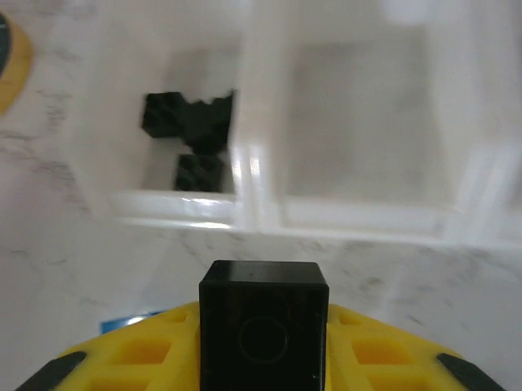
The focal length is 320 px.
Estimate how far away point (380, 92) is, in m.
0.25
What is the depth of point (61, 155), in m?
0.29
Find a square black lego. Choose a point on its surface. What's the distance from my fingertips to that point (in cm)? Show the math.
Where the fingertips would meet: at (262, 321), depth: about 9.3 cm
Square black lego: at (263, 309), depth: about 7.6 cm
Ahead = object depth - fingertip depth = 7.6 - 9.3 = -1.7 cm
Right of the fingertips: about 0.0 cm
Down from the fingertips: about -0.9 cm
Total distance = sqrt(ahead^2 + right^2 + down^2) = sqrt((-1.7)^2 + 0.0^2 + (-0.9)^2) = 1.9 cm
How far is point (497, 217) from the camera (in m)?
0.17
